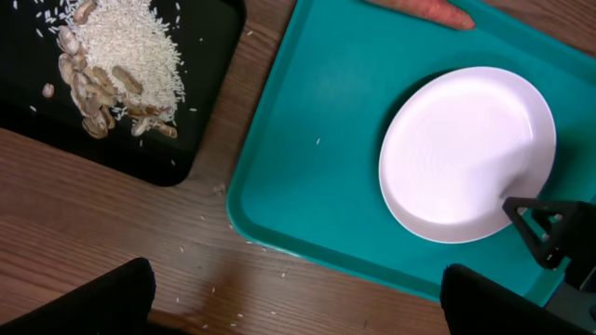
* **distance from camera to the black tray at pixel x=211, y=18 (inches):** 10.9
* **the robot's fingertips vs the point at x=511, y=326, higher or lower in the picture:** higher
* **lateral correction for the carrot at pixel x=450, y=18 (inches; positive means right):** 5.5
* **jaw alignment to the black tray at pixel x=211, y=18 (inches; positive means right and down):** -3.2, -2.9
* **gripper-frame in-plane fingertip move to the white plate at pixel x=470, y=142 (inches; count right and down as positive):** 7.2, 1.8
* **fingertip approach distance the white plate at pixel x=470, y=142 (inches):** 9.1
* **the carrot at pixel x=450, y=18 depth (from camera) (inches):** 10.8
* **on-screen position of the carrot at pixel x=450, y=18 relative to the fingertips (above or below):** above
